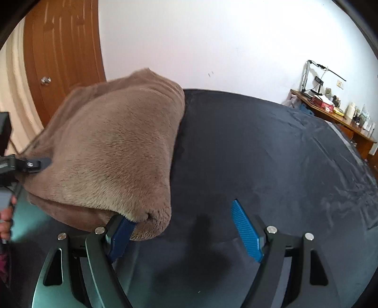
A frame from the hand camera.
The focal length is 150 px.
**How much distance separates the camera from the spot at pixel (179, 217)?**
Estimated at 127 millimetres.

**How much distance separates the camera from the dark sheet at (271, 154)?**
Estimated at 189 millimetres.

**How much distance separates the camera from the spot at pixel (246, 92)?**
Estimated at 1267 millimetres.

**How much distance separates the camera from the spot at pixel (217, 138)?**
Estimated at 206 millimetres.

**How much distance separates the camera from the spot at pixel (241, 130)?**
Estimated at 220 millimetres.

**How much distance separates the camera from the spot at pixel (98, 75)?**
Estimated at 1200 millimetres.

